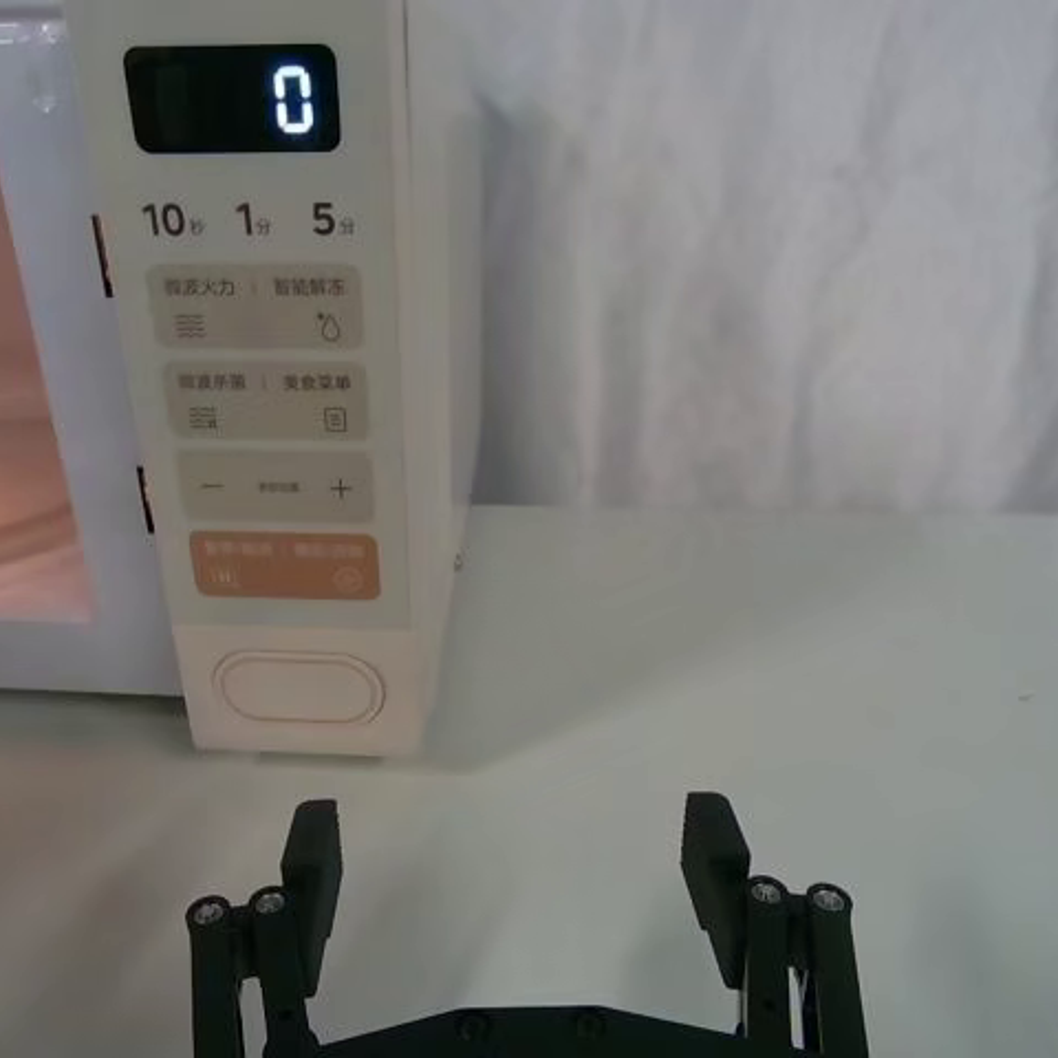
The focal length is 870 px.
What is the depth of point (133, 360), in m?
0.244
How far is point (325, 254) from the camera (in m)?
0.228
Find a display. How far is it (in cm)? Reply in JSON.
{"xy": [232, 100], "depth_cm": 21.3}
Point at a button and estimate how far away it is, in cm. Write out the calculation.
Position in the image: (300, 686)
Edge pixels: (217, 688), (382, 688)
Apparent size = 382 - 217 = 165 px
Real size ≈ 5.6 cm
Depth = focal length · real size / apparent size = 870 · 5.6 / 165 = 29.5 cm
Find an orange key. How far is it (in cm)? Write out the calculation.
Position in the image: (270, 569)
Edge pixels: (192, 565), (378, 565)
Apparent size = 378 - 192 = 186 px
Real size ≈ 5.9 cm
Depth = focal length · real size / apparent size = 870 · 5.9 / 186 = 27.6 cm
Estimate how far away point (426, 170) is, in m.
0.247
